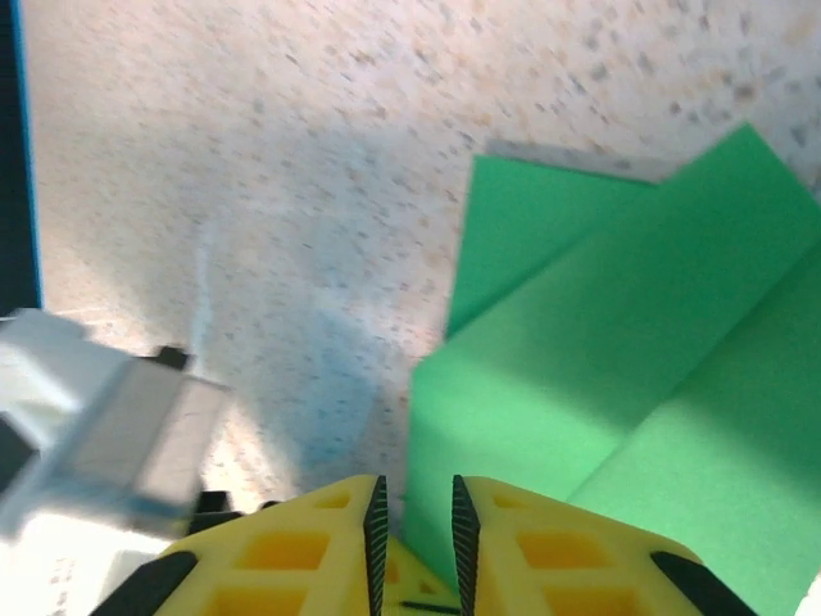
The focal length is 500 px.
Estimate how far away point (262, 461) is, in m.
0.234
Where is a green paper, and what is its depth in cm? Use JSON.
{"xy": [529, 211], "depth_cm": 12.4}
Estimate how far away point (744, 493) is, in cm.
10.0
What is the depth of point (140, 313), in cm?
32.0
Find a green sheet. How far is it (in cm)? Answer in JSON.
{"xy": [536, 390], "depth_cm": 12.8}
